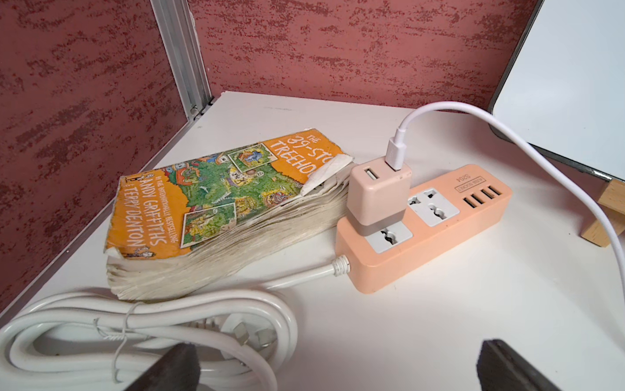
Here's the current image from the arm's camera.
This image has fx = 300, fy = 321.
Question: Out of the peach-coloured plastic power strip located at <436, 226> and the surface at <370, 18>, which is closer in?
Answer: The peach-coloured plastic power strip located at <436, 226>.

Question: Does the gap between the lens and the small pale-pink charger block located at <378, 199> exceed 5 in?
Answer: Yes.

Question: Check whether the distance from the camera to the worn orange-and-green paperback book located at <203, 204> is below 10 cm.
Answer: No.

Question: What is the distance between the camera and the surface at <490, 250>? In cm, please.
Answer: 24.3 cm.

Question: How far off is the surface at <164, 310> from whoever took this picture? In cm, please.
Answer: 18.8 cm.

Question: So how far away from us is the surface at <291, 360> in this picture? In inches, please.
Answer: 7.6 in.

